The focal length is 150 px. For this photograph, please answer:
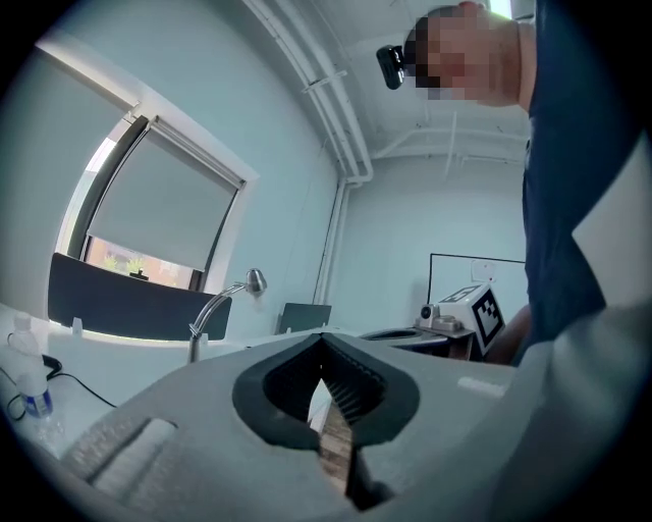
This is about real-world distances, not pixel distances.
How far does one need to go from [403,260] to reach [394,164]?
1.575 m

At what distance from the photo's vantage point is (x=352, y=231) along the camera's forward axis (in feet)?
6.594

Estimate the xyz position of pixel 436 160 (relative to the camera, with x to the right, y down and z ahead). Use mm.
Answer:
(1737, -1564, 1861)

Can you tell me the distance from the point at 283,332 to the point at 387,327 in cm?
113.8

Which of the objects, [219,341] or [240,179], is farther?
[240,179]

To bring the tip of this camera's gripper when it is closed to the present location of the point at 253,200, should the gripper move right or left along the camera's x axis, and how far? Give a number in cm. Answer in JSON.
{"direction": "left", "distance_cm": 47.0}

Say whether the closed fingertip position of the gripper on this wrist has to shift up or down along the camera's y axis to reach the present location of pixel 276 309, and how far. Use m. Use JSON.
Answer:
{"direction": "down", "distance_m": 0.337}

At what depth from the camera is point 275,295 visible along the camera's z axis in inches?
44.52

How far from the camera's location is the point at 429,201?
1758 millimetres

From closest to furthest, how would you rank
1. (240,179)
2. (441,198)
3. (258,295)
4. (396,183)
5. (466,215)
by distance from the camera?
(258,295) → (240,179) → (466,215) → (441,198) → (396,183)

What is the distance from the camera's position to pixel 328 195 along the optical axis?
1784 millimetres

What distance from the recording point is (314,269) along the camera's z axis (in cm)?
160.9

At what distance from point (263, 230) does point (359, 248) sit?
1.260 metres

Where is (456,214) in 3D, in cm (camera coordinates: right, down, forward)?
(167.9, -58.1, 158.2)

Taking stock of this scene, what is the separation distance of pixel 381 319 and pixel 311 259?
1032mm

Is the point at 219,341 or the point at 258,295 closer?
the point at 258,295

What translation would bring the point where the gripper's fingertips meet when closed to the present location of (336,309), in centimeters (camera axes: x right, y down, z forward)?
(12.1, 54.8, 169.8)

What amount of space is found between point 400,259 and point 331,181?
1285 millimetres

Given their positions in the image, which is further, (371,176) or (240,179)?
(371,176)

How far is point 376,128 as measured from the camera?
182.9cm

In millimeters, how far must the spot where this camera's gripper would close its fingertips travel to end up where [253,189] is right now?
1047

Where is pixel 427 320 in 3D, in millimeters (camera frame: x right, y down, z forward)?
(135, 81, 176)

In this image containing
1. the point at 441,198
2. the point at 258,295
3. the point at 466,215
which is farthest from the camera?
the point at 441,198

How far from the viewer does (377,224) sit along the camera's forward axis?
6.315 feet

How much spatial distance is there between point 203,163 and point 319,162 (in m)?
1.181

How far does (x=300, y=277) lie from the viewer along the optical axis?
4.595 feet

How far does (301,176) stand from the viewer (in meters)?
1.291
